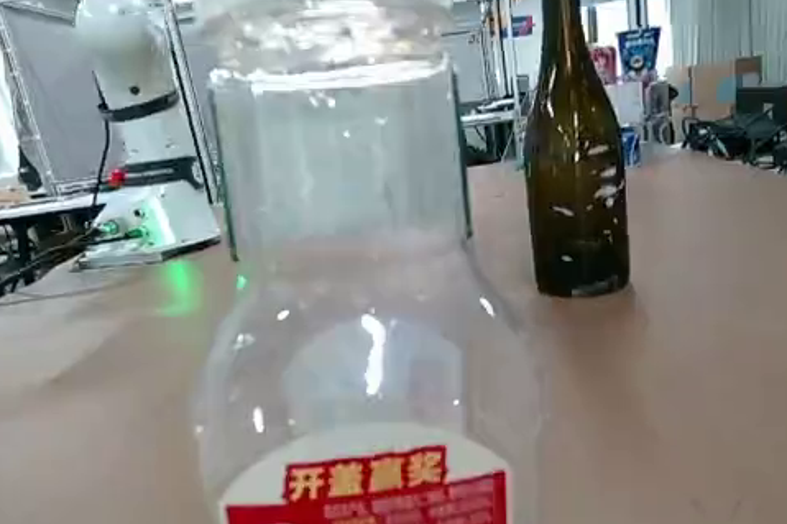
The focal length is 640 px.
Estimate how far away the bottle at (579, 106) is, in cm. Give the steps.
Real size ≈ 6.5 cm
Opposite edges: (531, 110), (610, 105)
Size in the image = √((610 − 531)² + (110 − 105)²) = 79 px
Distance from the camera = focal length × real size ÷ size in the image = 640 × 6.5 ÷ 79 = 52.7 cm
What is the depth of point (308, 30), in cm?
9.8
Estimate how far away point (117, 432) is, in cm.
41.9
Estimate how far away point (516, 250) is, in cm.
74.4
